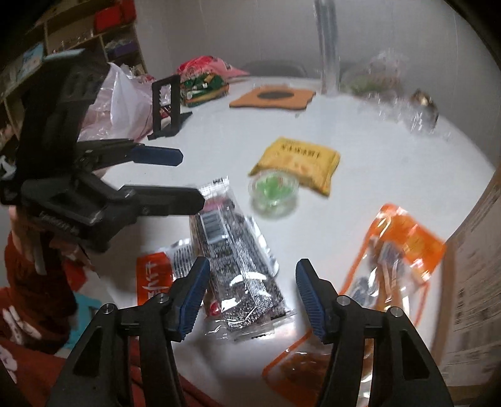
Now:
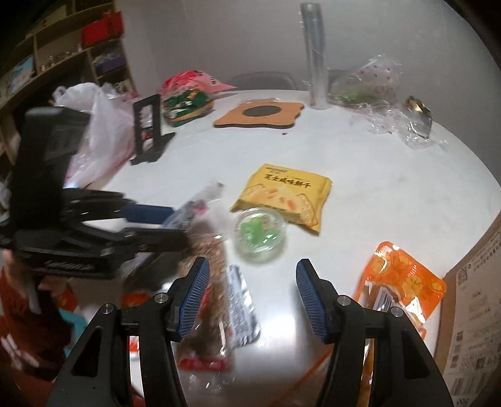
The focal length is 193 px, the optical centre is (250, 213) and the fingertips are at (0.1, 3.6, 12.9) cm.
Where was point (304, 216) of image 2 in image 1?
[316, 179]
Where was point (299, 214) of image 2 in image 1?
[311, 177]
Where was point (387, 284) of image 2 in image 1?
[391, 240]
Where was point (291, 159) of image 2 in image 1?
[303, 136]
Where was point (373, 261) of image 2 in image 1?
[377, 220]
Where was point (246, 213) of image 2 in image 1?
[263, 175]
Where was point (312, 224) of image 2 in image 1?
[323, 186]
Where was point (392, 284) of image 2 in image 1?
[395, 240]
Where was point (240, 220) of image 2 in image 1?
[257, 180]
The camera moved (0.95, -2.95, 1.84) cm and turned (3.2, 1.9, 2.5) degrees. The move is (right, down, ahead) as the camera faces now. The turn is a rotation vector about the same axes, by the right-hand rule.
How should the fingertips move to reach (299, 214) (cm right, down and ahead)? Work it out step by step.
In image 1: (311, 177)
Lens distortion: too large to triangulate
Depth ≈ 17.6 cm
Right of the camera = (x − centre x) × depth / focal length = (299 − 250) × 17.6 / 193 = 4.5 cm
Down from the camera = (y − centre y) × depth / focal length = (214 − 213) × 17.6 / 193 = 0.1 cm
From the fingertips = (right, down, depth) − fingertips = (4.5, 0.1, 17.6) − (0.1, 3.6, 12.9) = (4.4, -3.5, 4.7) cm
Between the fingers? no
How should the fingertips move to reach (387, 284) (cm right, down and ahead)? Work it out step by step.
In image 1: (391, 240)
Lens distortion: too large to triangulate
Depth ≈ 11.4 cm
Right of the camera ≈ 10.6 cm
Down from the camera ≈ 5.5 cm
From the fingertips = (right, down, depth) − fingertips = (10.6, 5.5, 11.4) − (0.1, 3.6, 12.9) = (10.5, 1.9, -1.5) cm
Between the fingers? no
